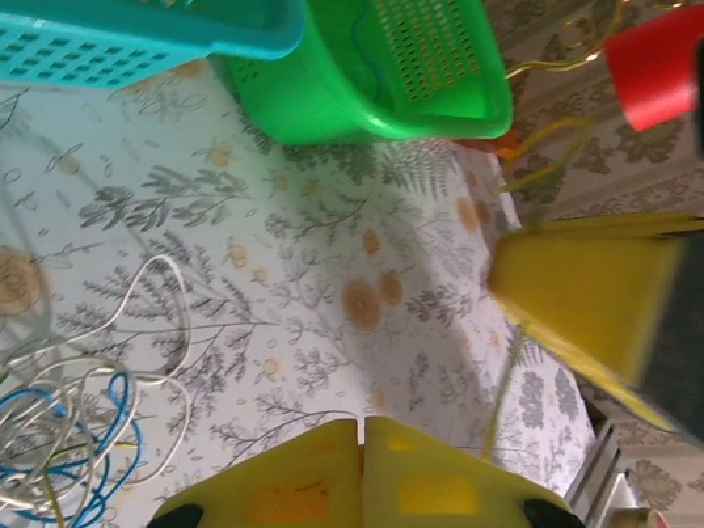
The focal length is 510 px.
Prompt: which of the surface at <528, 147> and the surface at <393, 180> does the camera see from farther away
Response: the surface at <528, 147>

Prompt: how about the surface at <138, 366>, is it farther than 50 centimetres from the camera
Response: no

Prompt: Is the surface at <316, 216> nearer than 20 centimetres to the camera or not?
Response: no

Prompt: For this image, is the surface at <192, 301> less than 20 centimetres away from the camera?
Response: no

Prompt: What's farther from the viewpoint: the surface at <369, 94> or the surface at <695, 468>?
Response: the surface at <695, 468>

